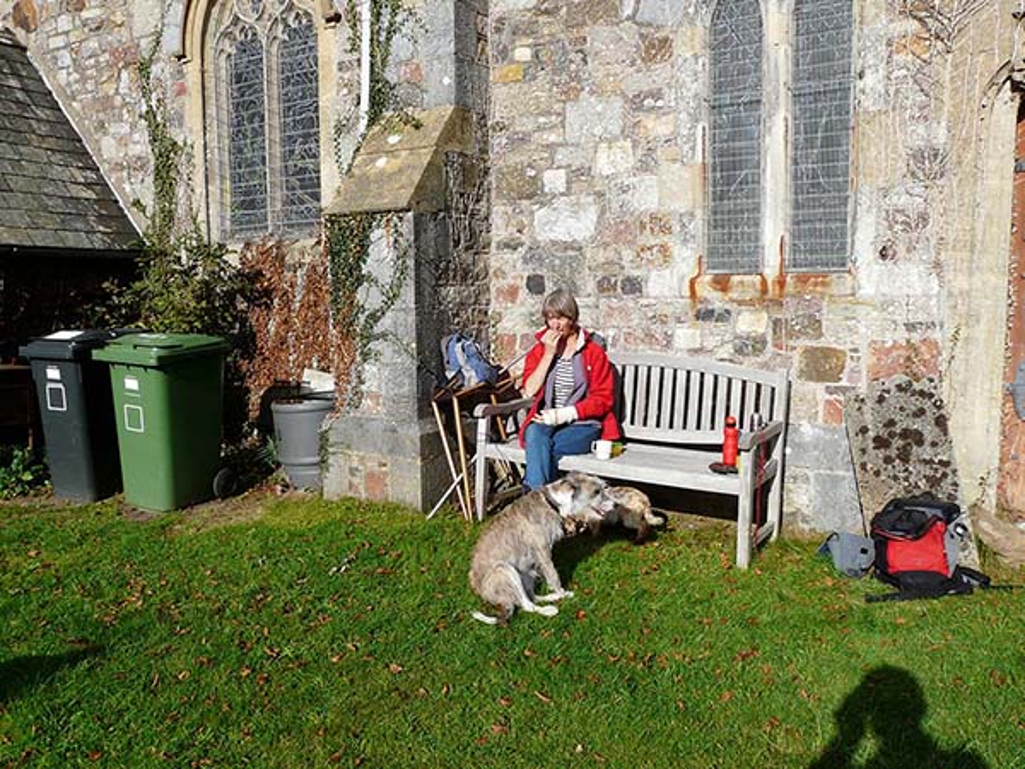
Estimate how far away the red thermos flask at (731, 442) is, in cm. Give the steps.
Edges: (732, 415), (729, 468)
True span ≈ 33.0 cm
Apparent span = √((732 - 729)² + (468 - 415)²) = 53 px
Focal length ≈ 860 px
Depth = focal length × true span / apparent span = 860 × 33.0 / 53 = 535.5 cm
